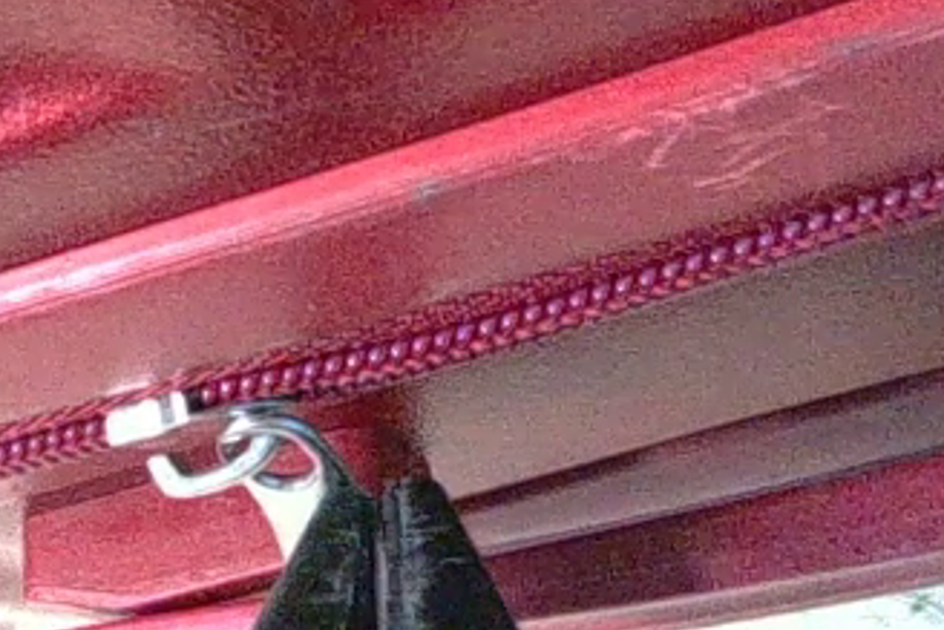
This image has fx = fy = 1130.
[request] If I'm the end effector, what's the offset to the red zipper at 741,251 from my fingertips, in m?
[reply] right: 0.026 / up: 0.029 / forward: 0.000
